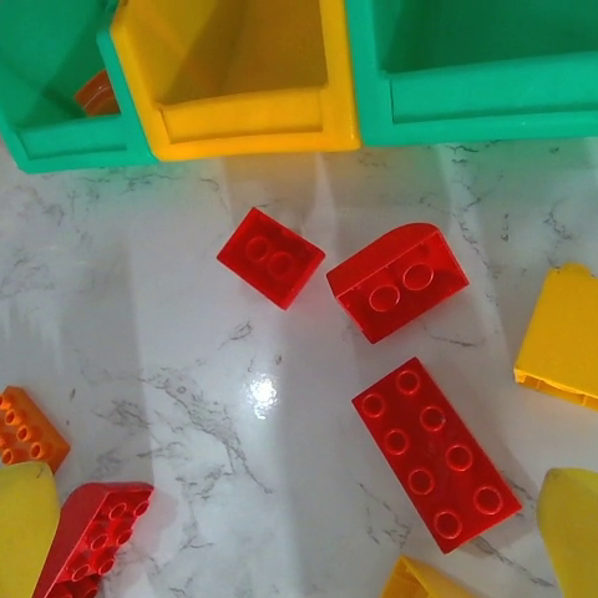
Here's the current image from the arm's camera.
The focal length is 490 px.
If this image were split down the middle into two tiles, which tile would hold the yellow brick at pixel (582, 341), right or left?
right
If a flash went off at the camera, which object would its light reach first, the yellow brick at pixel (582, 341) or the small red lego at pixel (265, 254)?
the yellow brick
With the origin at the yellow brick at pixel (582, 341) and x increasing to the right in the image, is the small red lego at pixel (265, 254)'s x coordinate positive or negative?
negative
